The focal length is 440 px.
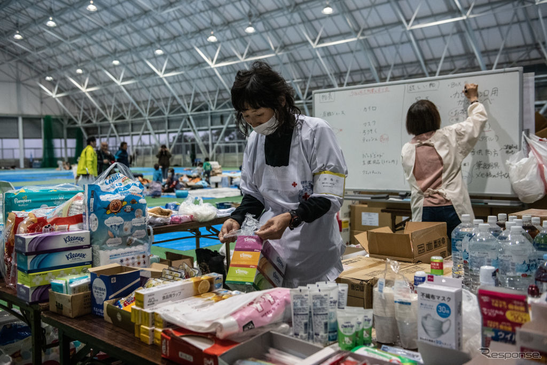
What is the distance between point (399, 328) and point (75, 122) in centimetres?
3817

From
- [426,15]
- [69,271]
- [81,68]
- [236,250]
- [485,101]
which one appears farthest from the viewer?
[81,68]

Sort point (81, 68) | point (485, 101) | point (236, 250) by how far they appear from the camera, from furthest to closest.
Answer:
point (81, 68) > point (485, 101) > point (236, 250)

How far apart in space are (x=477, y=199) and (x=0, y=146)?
3459cm

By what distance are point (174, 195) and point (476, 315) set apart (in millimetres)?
12403

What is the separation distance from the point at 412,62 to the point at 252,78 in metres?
17.7

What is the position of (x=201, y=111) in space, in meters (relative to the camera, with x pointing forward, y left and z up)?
(26.45, 4.32, 4.24)

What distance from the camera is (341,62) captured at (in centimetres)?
1956

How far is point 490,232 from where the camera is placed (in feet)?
6.27

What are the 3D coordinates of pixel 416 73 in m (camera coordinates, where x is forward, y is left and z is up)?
(18.53, -6.04, 4.59)

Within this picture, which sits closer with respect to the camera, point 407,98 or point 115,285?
point 115,285

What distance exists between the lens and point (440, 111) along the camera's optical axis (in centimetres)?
438

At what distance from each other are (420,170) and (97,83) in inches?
1145

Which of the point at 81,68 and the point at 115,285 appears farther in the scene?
the point at 81,68

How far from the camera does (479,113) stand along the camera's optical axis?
3834mm

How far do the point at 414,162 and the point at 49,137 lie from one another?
34669 millimetres

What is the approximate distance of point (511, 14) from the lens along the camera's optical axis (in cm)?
1437

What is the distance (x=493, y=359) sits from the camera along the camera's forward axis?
1080 millimetres

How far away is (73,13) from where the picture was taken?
68.5ft

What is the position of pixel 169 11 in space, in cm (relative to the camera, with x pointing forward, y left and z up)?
(1741, 413, 676)

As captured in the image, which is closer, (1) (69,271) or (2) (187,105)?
(1) (69,271)

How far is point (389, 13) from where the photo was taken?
50.6 feet

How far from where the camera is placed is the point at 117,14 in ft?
63.6
